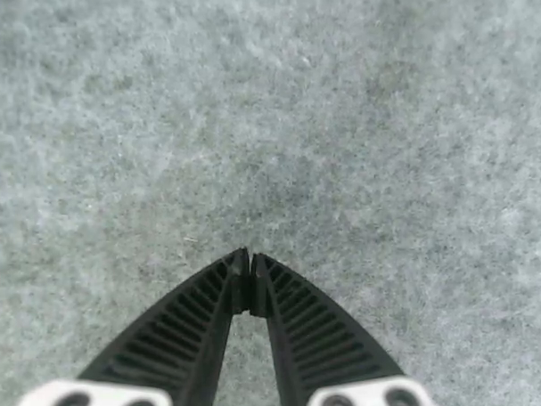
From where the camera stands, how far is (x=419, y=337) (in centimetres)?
15.6

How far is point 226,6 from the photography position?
0.461 feet

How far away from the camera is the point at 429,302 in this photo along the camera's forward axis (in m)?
0.156

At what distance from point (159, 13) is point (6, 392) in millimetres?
139

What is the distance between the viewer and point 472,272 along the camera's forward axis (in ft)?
0.517

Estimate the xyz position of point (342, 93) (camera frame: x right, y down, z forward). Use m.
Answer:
(0.026, -0.040, 0.147)

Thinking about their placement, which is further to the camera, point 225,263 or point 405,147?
point 405,147

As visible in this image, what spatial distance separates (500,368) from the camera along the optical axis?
0.160 meters

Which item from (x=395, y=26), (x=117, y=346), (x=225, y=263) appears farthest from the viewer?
(x=395, y=26)

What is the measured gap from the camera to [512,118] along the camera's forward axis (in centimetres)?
15.6

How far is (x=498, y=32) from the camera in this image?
153 millimetres

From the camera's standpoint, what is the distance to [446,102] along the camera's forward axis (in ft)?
0.500

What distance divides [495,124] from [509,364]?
3.71 inches

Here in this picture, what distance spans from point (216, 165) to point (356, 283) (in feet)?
0.222

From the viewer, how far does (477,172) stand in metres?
0.156

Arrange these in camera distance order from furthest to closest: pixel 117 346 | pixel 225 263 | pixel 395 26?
pixel 395 26 > pixel 225 263 > pixel 117 346

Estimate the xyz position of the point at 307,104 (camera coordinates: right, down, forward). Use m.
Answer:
(0.013, -0.036, 0.146)

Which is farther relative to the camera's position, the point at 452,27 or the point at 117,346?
the point at 452,27

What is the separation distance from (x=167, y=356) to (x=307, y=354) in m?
0.030

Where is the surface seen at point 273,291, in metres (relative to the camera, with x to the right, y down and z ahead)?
(0.001, 0.024, 0.111)

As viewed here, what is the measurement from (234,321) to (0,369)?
0.261ft

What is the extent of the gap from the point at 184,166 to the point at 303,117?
46 millimetres

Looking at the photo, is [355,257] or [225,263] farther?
[355,257]
